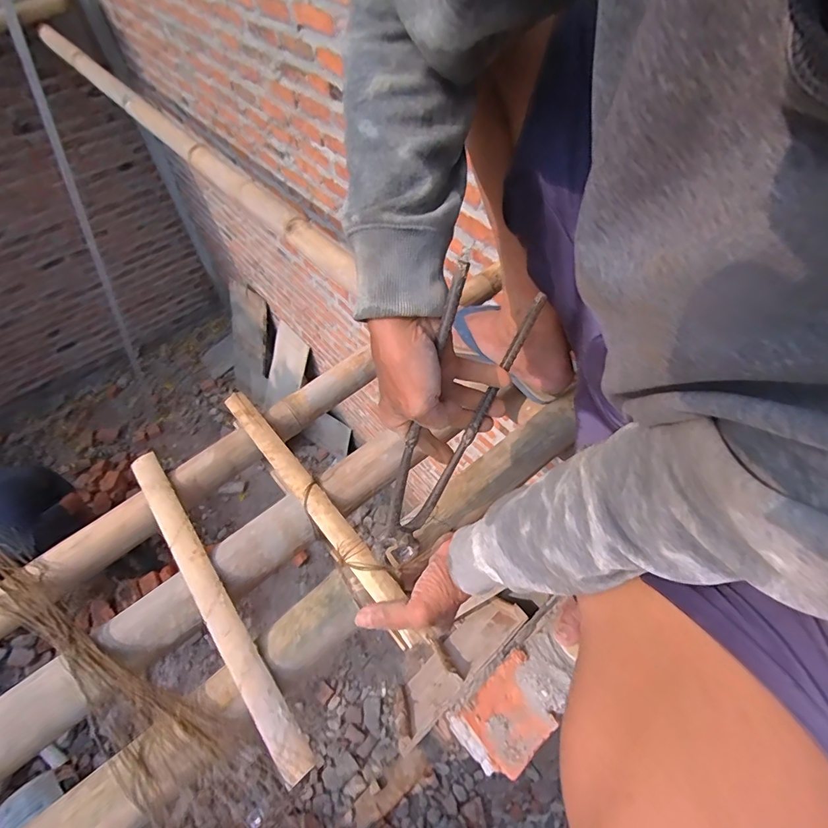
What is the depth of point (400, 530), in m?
0.391
